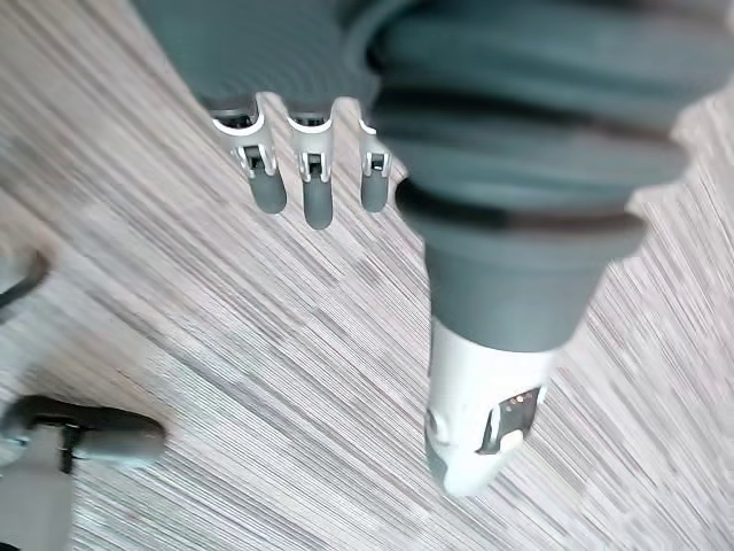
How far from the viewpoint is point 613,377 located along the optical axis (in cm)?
100.2

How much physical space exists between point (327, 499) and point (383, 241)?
18.61 inches

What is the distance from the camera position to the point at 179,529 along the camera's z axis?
51.0 cm

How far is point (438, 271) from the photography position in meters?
0.065

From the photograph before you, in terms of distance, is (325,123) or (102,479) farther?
(102,479)

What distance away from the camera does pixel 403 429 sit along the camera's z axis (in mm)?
674

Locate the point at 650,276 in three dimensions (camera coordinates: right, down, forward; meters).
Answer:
(0.908, -0.029, 1.135)

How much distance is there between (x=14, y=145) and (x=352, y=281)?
0.479 m

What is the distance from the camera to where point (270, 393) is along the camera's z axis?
0.562 meters

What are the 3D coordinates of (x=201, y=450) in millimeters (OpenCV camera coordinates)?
(-262, 249, 521)

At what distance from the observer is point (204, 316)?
1.703ft

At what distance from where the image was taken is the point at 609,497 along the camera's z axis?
979 mm

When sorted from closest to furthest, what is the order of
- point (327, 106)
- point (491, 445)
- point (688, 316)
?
point (491, 445) → point (327, 106) → point (688, 316)

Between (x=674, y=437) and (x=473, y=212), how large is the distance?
1.616 metres

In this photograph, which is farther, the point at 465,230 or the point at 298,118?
the point at 298,118

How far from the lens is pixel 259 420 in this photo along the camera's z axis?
556mm

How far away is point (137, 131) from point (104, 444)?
1.410 feet

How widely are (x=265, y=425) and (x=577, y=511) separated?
2.873 feet

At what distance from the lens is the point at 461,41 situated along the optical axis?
0.143 feet

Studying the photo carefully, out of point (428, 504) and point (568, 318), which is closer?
point (568, 318)

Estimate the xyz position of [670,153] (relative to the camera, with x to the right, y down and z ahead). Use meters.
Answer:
(0.046, -0.021, 0.054)

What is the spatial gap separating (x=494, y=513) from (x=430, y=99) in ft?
3.112

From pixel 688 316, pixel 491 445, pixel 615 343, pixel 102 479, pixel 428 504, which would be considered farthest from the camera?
pixel 688 316
